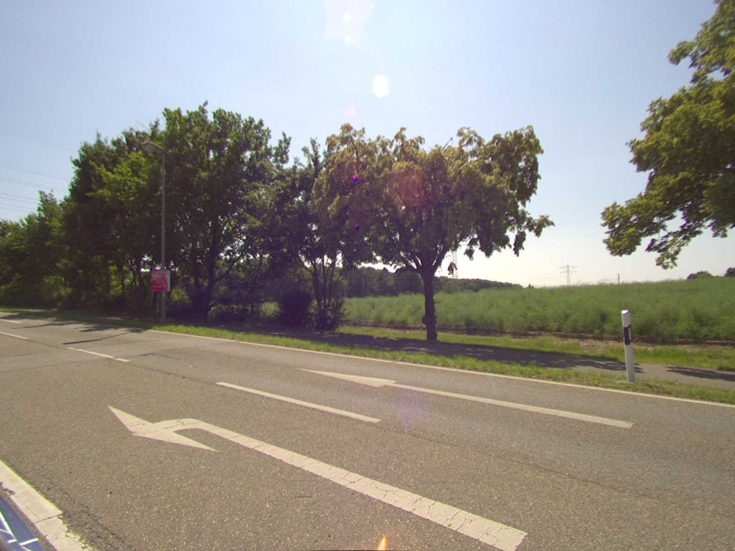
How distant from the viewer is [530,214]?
16.7 m

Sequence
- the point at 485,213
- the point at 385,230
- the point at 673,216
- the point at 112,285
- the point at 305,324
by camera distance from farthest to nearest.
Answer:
the point at 112,285 > the point at 305,324 > the point at 385,230 > the point at 485,213 > the point at 673,216

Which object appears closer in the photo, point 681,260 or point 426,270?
point 681,260

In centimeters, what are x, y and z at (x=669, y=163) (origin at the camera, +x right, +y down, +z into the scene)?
(599, -216, 925)

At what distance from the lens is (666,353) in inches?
591

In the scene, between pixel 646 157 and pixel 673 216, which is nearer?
pixel 646 157

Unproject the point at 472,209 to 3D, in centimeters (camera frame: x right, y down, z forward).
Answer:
(289, -178, 1280)

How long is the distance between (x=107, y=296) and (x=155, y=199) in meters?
16.2

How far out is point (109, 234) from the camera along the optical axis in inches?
999

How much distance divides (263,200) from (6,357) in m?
10.5

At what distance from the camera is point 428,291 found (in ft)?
51.9

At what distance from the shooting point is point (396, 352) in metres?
11.6

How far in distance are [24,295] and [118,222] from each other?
88.4 ft

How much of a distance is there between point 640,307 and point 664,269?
937 cm

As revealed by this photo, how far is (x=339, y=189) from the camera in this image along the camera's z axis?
15.4 meters

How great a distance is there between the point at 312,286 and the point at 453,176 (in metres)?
9.42

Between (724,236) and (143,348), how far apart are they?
582 inches

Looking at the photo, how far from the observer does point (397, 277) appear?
51.6 feet

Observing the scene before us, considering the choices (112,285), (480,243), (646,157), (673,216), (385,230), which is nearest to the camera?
(646,157)

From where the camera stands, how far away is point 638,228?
10.9 m

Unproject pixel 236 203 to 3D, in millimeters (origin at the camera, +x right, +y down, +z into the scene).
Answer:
(-6349, -3395, 22034)

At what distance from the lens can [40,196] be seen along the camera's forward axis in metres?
37.4

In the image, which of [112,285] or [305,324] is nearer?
[305,324]
